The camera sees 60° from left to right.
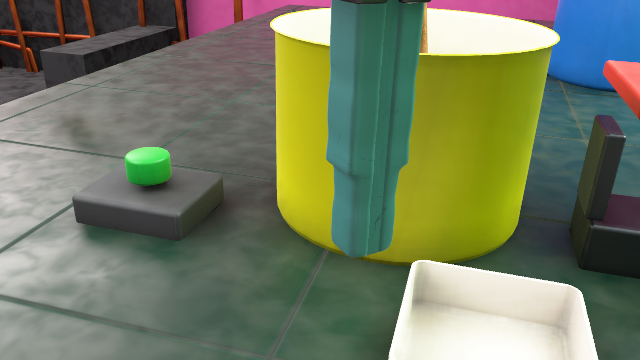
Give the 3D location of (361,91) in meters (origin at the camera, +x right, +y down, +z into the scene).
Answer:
(0.014, -0.031, 0.191)

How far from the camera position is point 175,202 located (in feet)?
1.744

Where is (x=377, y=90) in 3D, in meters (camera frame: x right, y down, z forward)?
(0.020, -0.032, 0.194)

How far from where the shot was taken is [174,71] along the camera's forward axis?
1.128m

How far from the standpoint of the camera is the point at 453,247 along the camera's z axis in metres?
0.490

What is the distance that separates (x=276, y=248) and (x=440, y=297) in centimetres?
16.3

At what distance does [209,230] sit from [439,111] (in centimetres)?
25.3

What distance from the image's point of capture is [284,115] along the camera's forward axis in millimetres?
514

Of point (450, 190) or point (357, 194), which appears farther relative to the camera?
point (450, 190)

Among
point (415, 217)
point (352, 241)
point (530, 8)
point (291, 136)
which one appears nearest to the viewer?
point (352, 241)

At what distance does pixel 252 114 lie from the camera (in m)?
0.882

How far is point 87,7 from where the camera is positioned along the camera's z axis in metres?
2.341

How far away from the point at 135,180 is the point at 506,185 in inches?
13.89

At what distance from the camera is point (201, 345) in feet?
1.296

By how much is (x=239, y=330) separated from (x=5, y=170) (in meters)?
0.424

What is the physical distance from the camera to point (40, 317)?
1.374ft

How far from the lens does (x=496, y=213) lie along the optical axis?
1.633 feet

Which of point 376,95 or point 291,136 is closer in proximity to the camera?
point 376,95

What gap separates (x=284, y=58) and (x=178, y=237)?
0.195 meters

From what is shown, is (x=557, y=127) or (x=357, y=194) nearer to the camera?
(x=357, y=194)

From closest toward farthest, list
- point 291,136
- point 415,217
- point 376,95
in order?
point 376,95 → point 415,217 → point 291,136

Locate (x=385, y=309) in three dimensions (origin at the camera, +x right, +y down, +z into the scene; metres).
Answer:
(0.052, 0.103, 0.437)

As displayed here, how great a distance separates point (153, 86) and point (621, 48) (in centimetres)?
86.6
